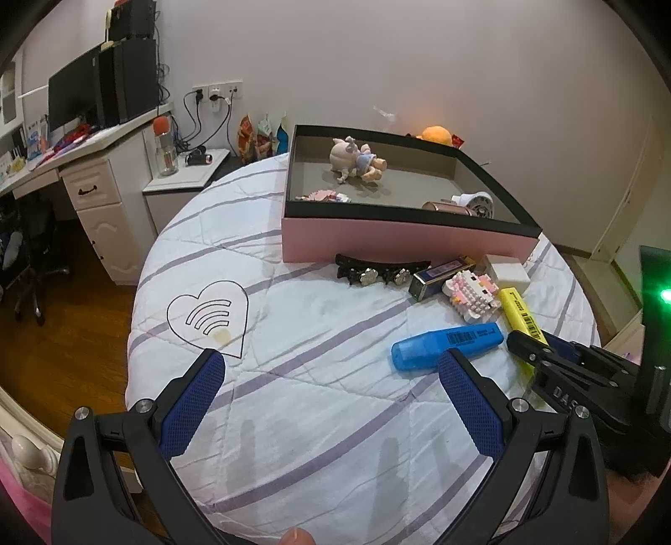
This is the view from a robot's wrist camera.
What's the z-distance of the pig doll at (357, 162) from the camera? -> ~31.3 cm.
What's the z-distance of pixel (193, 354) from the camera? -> ~14.8 cm.
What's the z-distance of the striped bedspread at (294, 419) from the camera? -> ~13.0 cm.
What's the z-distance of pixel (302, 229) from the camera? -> ~19.8 cm.
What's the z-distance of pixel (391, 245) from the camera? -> ~21.6 cm.
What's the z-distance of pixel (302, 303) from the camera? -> ~18.9 cm.
